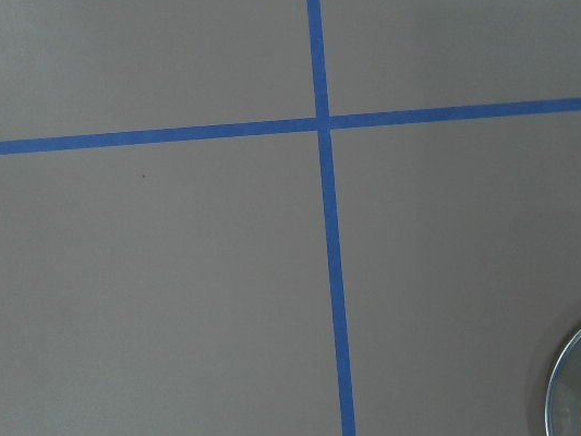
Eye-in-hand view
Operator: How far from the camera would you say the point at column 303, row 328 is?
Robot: 38.6 cm.
